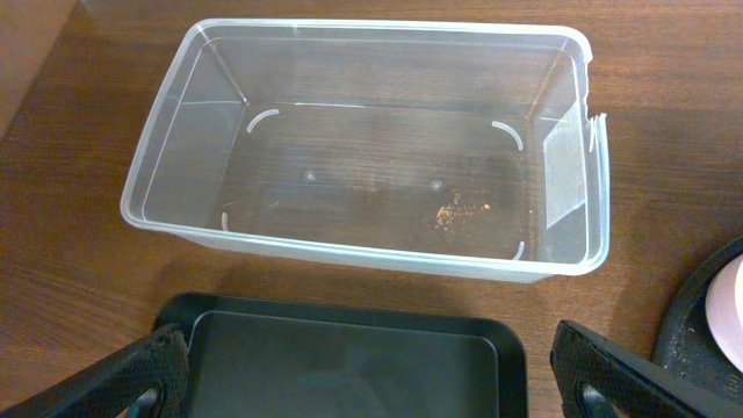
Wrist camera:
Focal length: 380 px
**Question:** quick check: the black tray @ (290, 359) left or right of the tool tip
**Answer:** Left.

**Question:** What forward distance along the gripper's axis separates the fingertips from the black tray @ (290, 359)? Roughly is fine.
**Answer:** 15 cm.

